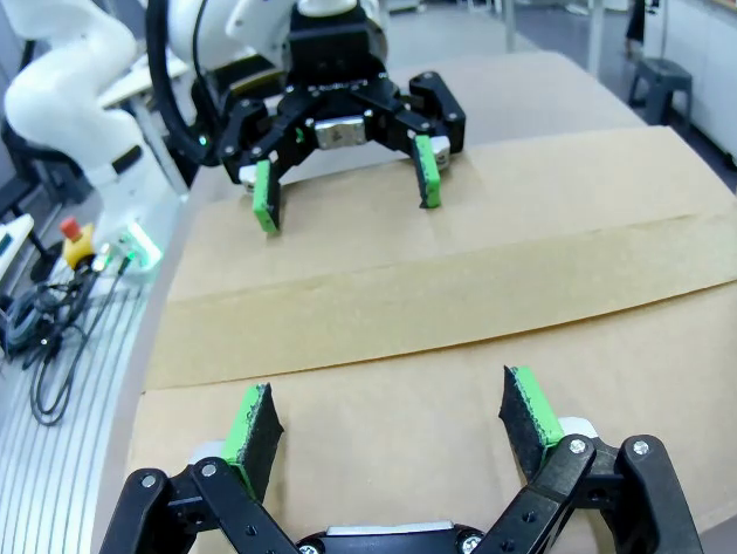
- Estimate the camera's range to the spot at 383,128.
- 0.263 m.
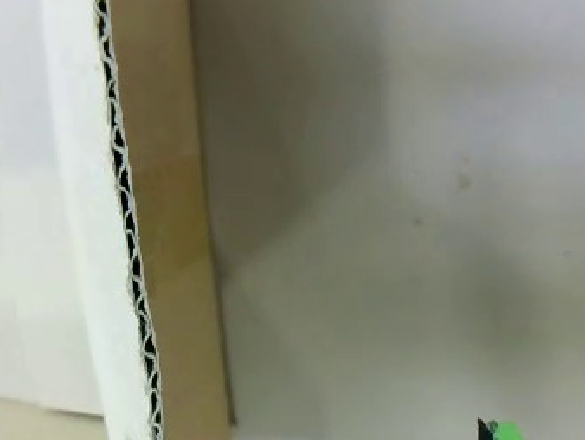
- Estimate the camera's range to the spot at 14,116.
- 0.325 m.
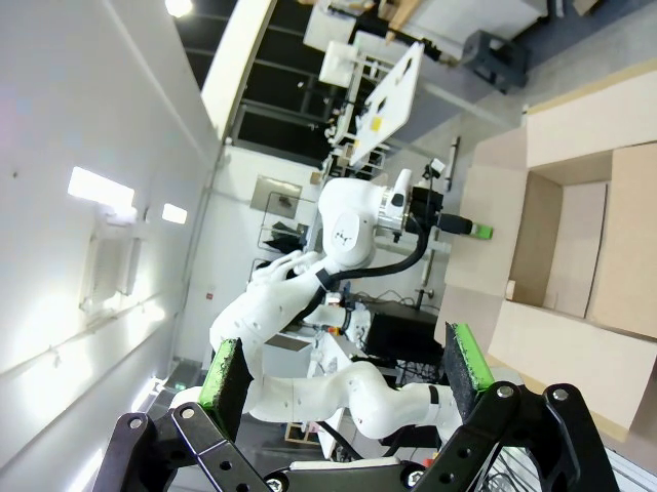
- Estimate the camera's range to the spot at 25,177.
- 0.941 m.
